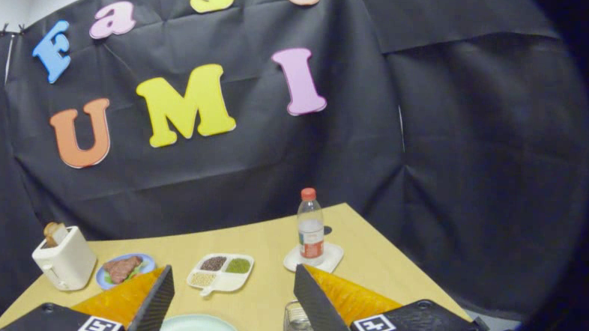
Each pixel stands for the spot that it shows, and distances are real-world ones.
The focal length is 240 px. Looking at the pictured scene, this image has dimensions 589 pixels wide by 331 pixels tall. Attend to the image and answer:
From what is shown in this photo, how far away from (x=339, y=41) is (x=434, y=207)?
0.950 m

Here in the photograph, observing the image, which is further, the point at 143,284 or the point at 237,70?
the point at 237,70

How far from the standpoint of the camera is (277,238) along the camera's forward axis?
0.734 metres

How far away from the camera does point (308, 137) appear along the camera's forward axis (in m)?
1.005

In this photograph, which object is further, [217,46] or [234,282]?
[217,46]

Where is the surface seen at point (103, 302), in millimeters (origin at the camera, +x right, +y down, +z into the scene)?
(-82, 75, 66)

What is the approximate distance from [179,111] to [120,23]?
60.5 centimetres

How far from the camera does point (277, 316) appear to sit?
1.302 feet

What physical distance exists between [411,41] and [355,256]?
0.985 meters

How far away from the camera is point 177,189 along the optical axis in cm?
88.1

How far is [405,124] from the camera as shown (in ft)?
3.405

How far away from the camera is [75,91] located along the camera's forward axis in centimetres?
67.1

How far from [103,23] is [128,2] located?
0.563 ft

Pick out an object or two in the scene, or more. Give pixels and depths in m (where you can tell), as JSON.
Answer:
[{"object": "white coaster", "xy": [332, 257], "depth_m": 0.579}, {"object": "white toaster", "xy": [65, 256], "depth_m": 0.366}, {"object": "water bottle", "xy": [311, 227]}, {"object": "small wire cutlery holder", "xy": [299, 330]}]

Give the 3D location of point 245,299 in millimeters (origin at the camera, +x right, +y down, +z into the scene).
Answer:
(-91, 346, 453)

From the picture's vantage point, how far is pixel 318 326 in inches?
3.68

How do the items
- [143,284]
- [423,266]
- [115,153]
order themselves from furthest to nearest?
[423,266] → [115,153] → [143,284]

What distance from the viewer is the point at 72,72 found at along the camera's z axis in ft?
2.120
